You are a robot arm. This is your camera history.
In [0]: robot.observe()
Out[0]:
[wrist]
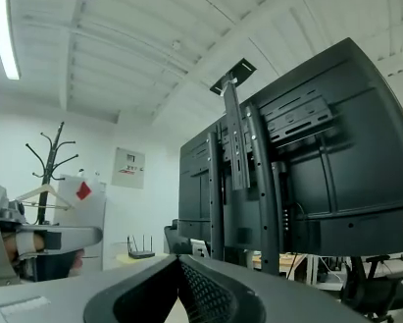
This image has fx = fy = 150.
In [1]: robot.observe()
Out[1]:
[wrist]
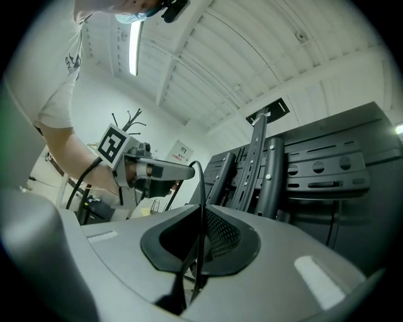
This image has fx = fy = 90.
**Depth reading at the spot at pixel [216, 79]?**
Around 129 cm.

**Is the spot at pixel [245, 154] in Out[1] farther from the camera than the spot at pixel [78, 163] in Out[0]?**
No.

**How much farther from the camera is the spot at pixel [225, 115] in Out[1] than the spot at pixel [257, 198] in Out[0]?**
142 cm.

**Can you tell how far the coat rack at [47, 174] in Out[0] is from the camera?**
Around 65 cm.

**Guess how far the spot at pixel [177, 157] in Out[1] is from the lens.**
Around 206 cm.

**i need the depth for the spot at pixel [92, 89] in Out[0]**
Around 182 cm.

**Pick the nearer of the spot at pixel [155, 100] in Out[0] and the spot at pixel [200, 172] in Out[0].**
The spot at pixel [200, 172] in Out[0].

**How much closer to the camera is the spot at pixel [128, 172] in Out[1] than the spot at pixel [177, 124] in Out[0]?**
274 cm.

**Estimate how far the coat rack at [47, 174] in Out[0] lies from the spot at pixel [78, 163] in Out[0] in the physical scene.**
Around 122 cm.

